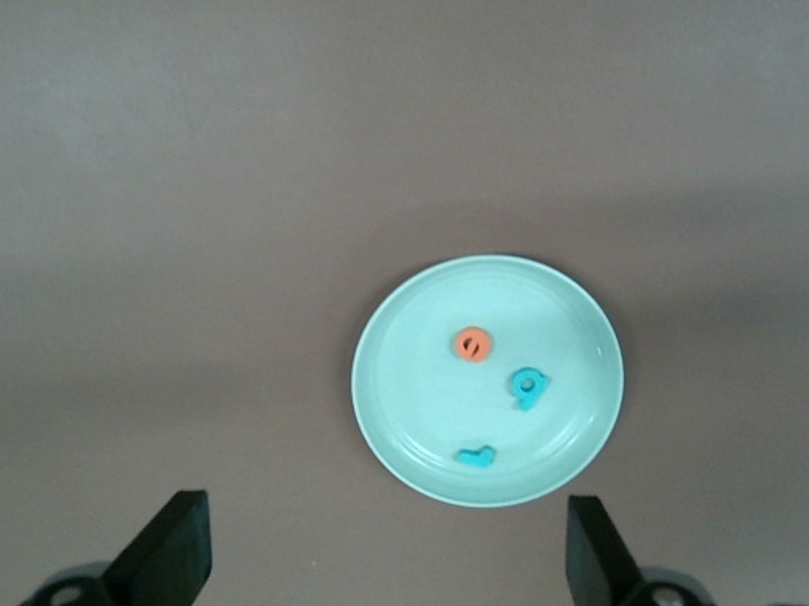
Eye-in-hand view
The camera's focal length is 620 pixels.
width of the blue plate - 197 mm
